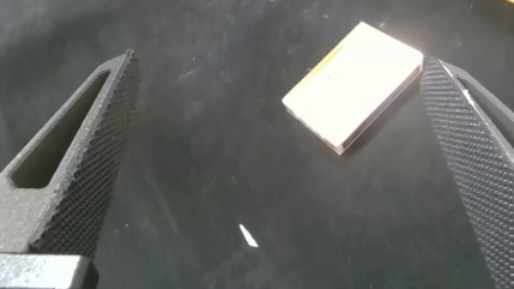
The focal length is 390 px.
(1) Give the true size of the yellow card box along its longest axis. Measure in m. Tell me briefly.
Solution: 0.098 m.
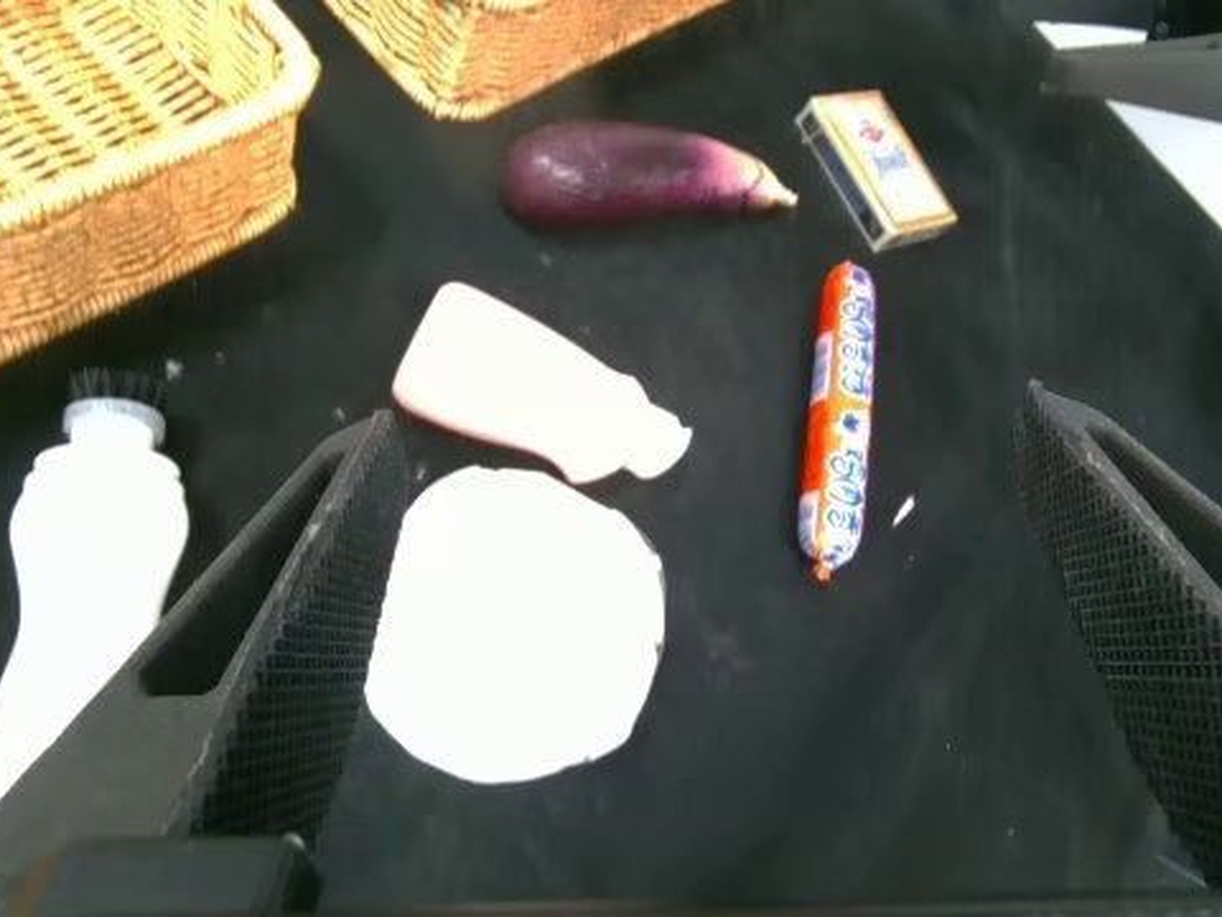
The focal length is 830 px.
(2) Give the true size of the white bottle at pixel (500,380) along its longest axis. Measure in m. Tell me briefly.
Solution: 0.111 m.
